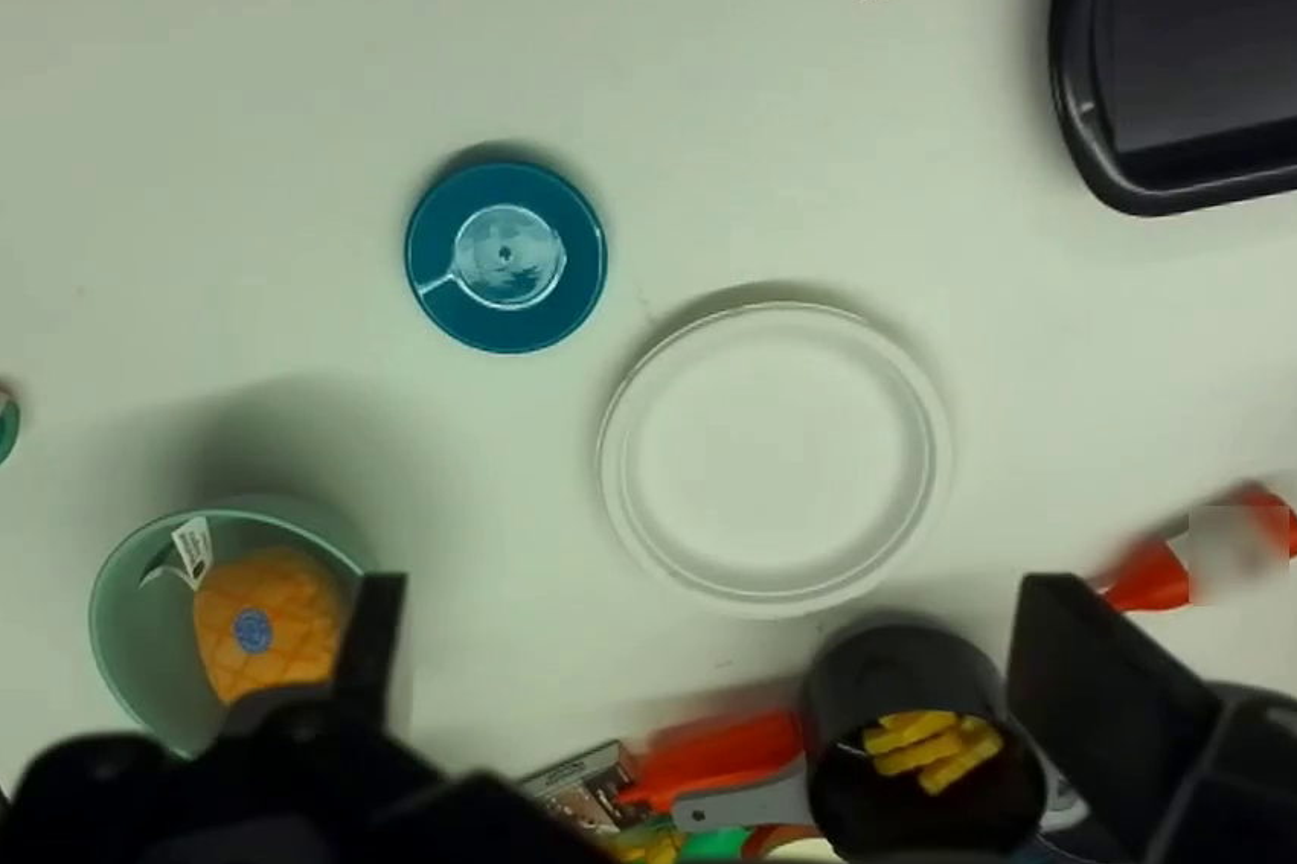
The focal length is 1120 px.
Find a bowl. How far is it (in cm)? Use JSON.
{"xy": [144, 652], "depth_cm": 60.0}
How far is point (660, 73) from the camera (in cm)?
50.4
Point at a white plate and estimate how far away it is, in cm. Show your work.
Position in the image: (773, 427)
Opposite edges: (636, 368), (912, 546)
Size in the image = √((912 − 636)² + (546 − 368)²) = 328 px
True size ≈ 17.3 cm
Distance from the camera = focal length × true size ÷ size in the image = 1120 × 17.3 ÷ 328 = 59.1 cm
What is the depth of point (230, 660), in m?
0.57
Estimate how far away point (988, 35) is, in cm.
48.0
